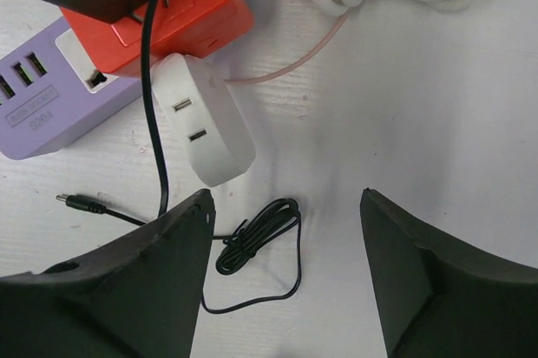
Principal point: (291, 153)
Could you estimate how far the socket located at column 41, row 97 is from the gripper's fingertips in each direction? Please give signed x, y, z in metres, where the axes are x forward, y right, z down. (0.048, -0.132, -0.047)
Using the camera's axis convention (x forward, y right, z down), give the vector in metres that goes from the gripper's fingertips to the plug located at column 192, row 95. (-0.008, -0.036, -0.040)
